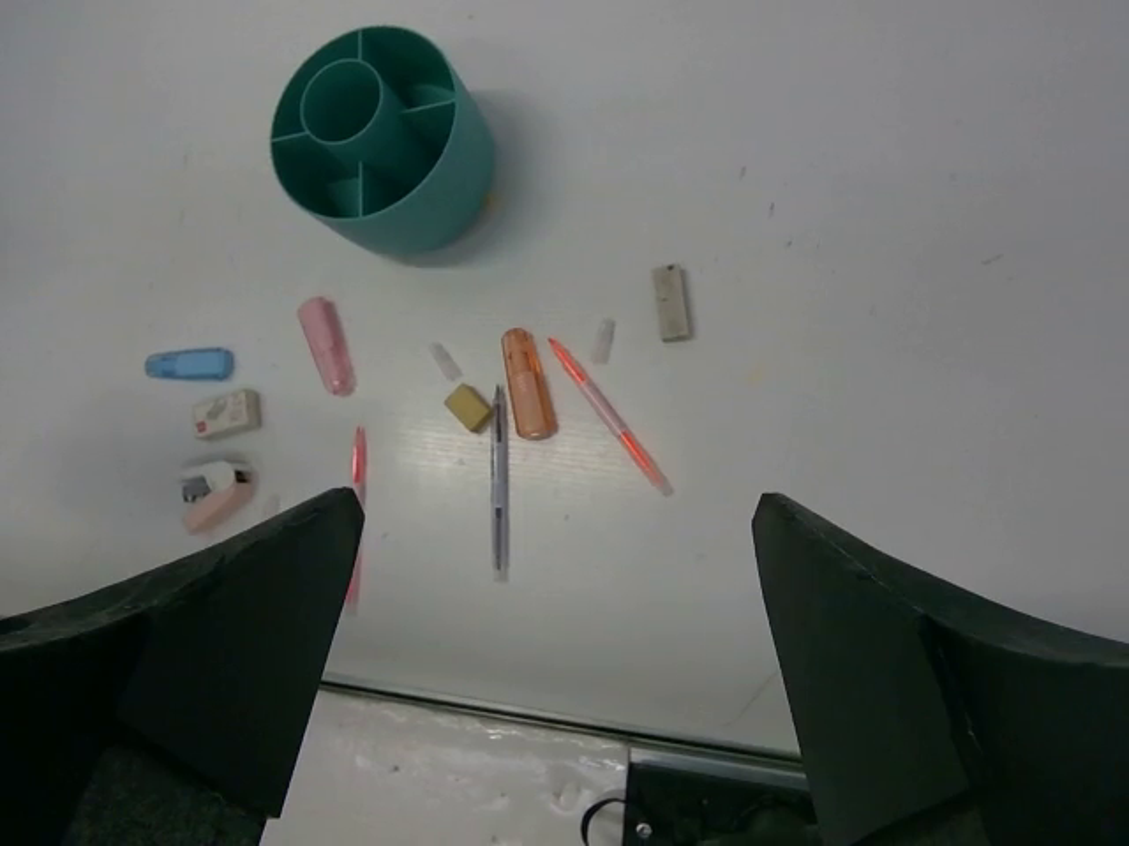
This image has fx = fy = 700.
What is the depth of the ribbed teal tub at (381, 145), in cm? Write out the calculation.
Real span ≈ 16.6 cm
Edges: (304, 63), (468, 227)
Span in pixels = √((468 - 304)² + (227 - 63)²) = 232 px
Distance = focal length × real span / span in pixels = 700 × 16.6 / 232 = 50.1 cm
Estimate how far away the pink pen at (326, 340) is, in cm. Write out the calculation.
Real span ≈ 8.8 cm
Edges: (312, 298), (346, 396)
Span in pixels = √((346 - 312)² + (396 - 298)²) = 104 px
Distance = focal length × real span / span in pixels = 700 × 8.8 / 104 = 59.2 cm
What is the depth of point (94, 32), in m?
0.684
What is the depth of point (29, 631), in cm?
7.3
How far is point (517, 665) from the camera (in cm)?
49.9
